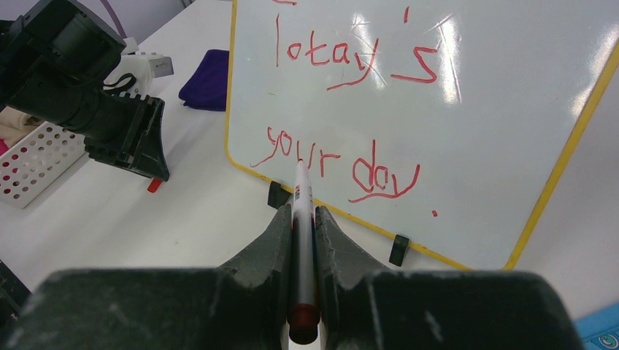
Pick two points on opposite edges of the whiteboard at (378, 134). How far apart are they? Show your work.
Real span ~ 35.4 cm
Edge pixels: (227, 134), (580, 134)
Apparent span = 580 - 227 = 353 px
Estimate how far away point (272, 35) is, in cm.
33.9
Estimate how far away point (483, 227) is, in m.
0.27
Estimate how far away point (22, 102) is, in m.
0.29
